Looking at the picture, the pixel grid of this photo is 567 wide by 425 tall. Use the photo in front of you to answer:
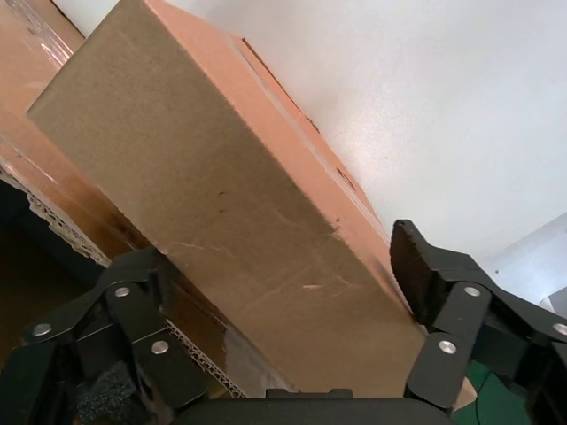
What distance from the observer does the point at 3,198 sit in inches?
14.86

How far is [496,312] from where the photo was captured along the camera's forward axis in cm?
11.2

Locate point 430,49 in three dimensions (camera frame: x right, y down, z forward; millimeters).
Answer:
(114, -128, 311)

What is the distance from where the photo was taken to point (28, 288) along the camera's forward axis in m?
0.420

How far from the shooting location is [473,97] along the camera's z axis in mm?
326

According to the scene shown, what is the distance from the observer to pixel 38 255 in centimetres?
44.3

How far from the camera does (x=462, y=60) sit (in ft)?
1.032

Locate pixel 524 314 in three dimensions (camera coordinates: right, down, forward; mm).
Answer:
(64, 27, 106)

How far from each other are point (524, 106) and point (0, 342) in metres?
0.540

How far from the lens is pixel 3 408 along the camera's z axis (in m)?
0.071

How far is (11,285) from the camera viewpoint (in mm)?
407

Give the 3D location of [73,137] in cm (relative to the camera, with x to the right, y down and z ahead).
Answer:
(-6.4, -2.3, 11.3)

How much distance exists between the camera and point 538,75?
1.050 feet

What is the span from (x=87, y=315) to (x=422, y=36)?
309 mm

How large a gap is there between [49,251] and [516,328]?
48.4 cm
